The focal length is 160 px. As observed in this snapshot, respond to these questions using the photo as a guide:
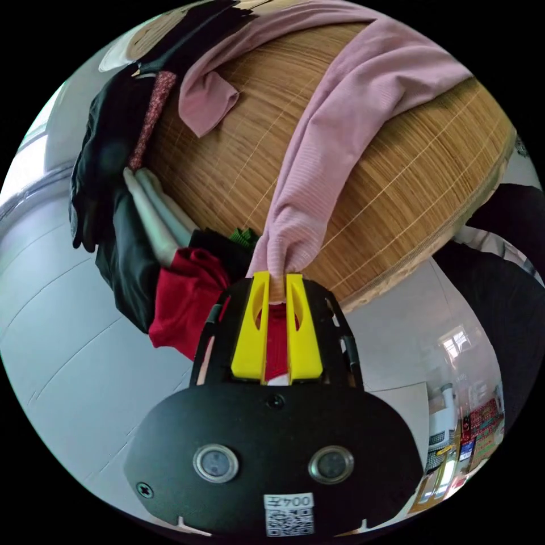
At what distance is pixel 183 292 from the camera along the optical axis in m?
0.269

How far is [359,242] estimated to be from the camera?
11.07 inches

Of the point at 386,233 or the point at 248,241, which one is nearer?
the point at 386,233

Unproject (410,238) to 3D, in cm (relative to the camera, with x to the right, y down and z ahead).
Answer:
(25.4, -7.2, 23.4)

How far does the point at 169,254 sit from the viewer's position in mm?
292

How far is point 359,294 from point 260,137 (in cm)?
40.3

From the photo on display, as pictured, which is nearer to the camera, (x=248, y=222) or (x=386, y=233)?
(x=386, y=233)

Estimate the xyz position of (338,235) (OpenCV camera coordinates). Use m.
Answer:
(0.122, -0.080, 0.293)

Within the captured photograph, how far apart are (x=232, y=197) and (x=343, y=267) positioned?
0.298 m

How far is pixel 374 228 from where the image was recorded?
257 millimetres

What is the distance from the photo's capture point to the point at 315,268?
13.50 inches

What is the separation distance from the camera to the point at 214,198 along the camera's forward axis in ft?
1.189

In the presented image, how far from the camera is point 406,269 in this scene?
26.5 centimetres

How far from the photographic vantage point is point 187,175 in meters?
0.357

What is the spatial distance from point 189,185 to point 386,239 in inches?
20.06

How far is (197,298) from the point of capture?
273 millimetres

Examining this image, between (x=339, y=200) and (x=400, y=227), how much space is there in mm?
127

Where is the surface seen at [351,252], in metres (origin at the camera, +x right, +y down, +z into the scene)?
(0.149, -0.048, 0.298)

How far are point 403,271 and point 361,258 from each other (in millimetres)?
101

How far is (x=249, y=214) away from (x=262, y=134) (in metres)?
0.182
